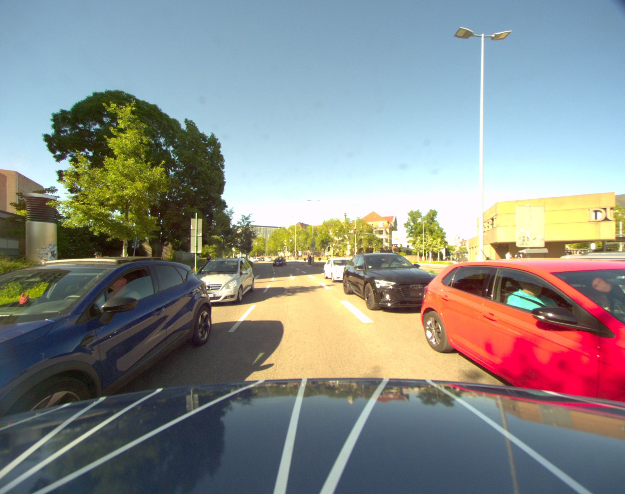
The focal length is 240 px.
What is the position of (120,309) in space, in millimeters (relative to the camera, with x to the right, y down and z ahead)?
(-2401, 784, 2895)

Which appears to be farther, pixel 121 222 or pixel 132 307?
pixel 121 222

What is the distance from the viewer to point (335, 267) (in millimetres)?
14686

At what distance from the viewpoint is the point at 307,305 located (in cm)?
823

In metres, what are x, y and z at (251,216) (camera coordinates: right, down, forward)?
(-8.11, -3.93, 31.23)

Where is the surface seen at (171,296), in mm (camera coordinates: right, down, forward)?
(-2160, 762, 3575)

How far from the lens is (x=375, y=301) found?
250 inches

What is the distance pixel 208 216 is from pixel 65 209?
26226 millimetres

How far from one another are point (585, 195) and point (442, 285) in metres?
34.5

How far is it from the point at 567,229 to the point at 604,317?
3360cm

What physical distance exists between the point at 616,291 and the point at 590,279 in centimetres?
24

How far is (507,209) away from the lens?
93.6 ft

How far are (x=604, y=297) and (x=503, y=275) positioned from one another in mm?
851

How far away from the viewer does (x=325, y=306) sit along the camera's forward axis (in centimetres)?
799

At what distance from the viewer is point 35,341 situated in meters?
1.78

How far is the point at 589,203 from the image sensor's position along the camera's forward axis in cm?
2578

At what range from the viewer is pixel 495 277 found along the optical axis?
114 inches

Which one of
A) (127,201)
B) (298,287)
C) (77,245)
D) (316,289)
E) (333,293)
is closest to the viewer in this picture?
(127,201)

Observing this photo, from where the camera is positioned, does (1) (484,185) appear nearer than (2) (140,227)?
No

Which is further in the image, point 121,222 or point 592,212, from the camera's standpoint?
point 592,212

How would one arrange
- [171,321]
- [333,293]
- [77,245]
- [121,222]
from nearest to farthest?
[171,321]
[121,222]
[333,293]
[77,245]

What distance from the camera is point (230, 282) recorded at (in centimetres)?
804

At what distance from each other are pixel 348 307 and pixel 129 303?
20.1ft
